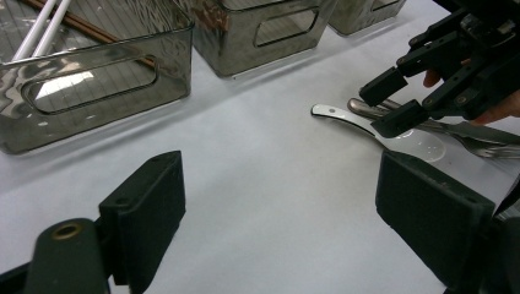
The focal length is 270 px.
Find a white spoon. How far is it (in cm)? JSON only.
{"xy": [416, 142], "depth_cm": 27.9}
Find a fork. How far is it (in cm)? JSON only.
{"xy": [485, 150], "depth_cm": 30.3}
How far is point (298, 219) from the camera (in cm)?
21.6
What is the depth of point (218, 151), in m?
0.234
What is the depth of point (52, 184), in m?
0.190
